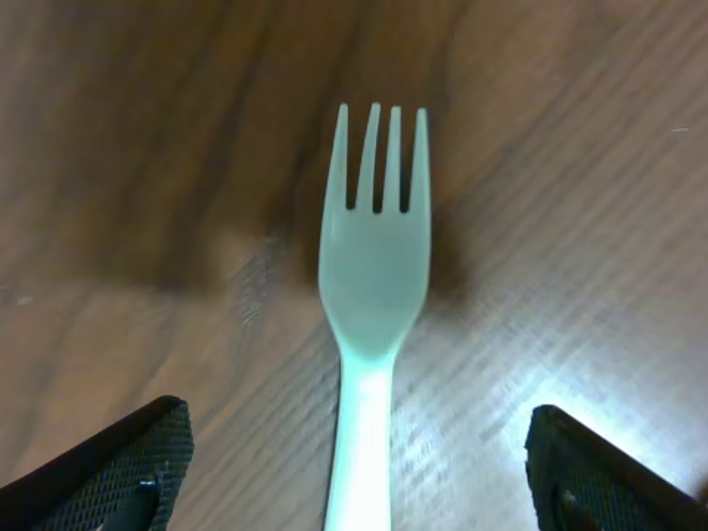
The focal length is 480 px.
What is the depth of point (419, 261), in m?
0.12
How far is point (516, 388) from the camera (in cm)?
12.2
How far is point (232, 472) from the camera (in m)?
0.13
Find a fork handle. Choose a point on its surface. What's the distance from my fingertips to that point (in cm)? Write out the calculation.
Where the fingertips would meet: pixel (354, 439), depth ≈ 9.5 cm
Fork handle: pixel (357, 500), depth ≈ 13.3 cm
Forward = object depth - fingertip depth = 13.3 - 9.5 = 3.8 cm
Right of the fingertips ≈ 0.1 cm
Down from the fingertips ≈ 3.1 cm
Straight-line distance = √(forward² + right² + down²) = √(3.8² + 0.1² + 3.1²) = 4.9 cm
